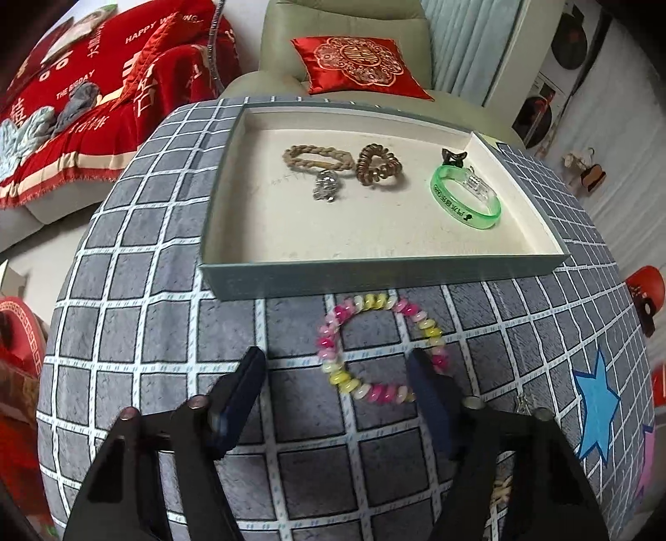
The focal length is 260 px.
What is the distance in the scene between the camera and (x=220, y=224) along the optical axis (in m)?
0.143

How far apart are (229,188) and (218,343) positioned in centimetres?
11.1

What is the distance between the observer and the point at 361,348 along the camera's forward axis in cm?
13.4

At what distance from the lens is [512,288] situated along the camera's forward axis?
0.567ft

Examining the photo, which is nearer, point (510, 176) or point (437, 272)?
point (437, 272)

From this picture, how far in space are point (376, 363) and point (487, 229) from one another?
0.542 ft

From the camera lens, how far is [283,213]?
171 millimetres

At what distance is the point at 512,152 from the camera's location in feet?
1.173

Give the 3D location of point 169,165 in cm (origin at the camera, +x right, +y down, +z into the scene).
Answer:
(-15.9, -11.3, 18.8)

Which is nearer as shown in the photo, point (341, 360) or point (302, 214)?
point (341, 360)

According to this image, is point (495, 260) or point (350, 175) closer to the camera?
point (495, 260)

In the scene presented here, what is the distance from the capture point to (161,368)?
0.358 feet

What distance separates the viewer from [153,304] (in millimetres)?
127

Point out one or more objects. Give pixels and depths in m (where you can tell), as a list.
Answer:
- brown coil tie (378, 166)
- green bangle (465, 196)
- grey tray (374, 274): 0.133 m
- black clip (453, 155): 0.232 m
- braided tan bracelet (317, 159)

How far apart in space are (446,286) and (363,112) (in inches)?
8.27

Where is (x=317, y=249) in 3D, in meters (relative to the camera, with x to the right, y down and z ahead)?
(-0.012, -0.022, 0.159)

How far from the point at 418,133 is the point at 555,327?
10.25 inches

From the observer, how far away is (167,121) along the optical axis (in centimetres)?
24.1
